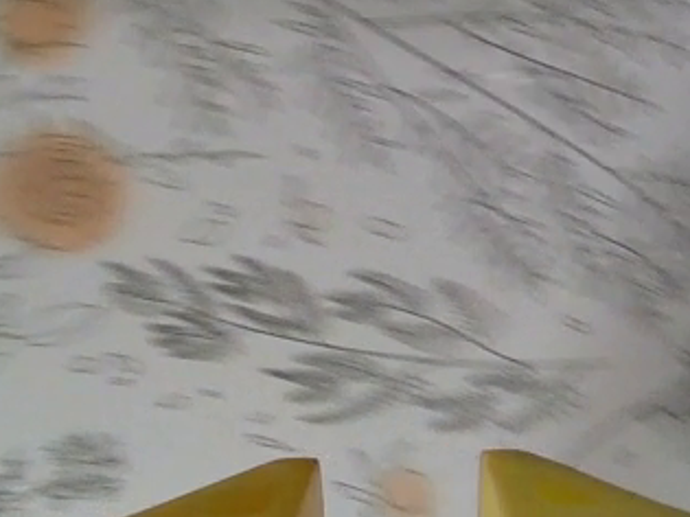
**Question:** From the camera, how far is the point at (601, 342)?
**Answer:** Around 7.5 in.

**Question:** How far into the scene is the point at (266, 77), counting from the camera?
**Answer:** Around 7.3 in.

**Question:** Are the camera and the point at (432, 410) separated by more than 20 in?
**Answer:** No.

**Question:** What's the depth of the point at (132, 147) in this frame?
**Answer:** Around 7.5 in.

